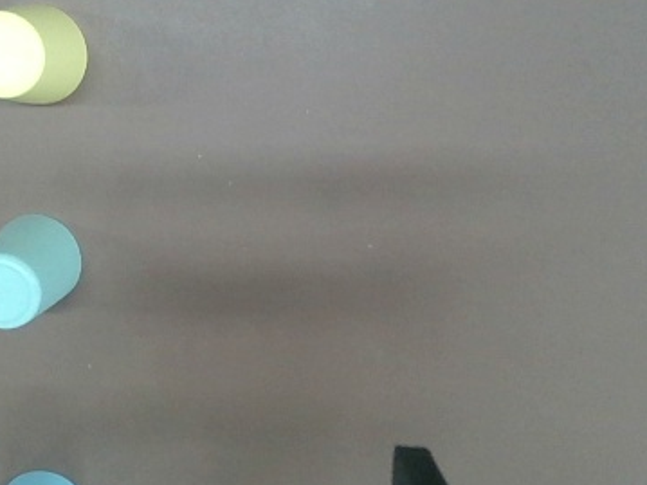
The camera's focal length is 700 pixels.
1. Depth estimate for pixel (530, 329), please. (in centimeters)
60.4 centimeters
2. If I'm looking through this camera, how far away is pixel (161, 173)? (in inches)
21.3 inches
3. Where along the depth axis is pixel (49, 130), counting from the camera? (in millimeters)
524 millimeters
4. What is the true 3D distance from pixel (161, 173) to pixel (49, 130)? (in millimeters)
94 millimeters
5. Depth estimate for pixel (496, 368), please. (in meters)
0.611 meters
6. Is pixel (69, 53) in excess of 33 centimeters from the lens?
yep
